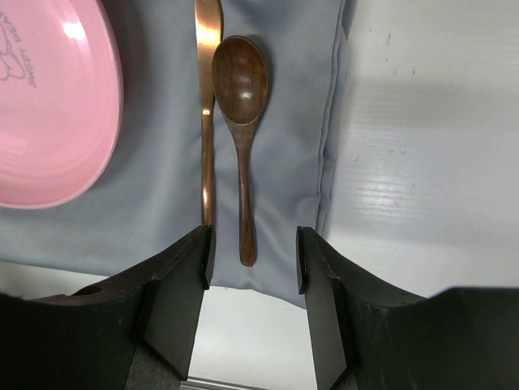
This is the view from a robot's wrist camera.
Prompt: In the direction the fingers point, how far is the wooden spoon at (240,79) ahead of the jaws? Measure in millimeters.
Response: 77 mm.

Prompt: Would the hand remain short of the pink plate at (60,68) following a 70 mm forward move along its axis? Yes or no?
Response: Yes.

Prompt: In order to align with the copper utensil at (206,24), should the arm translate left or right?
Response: Left.

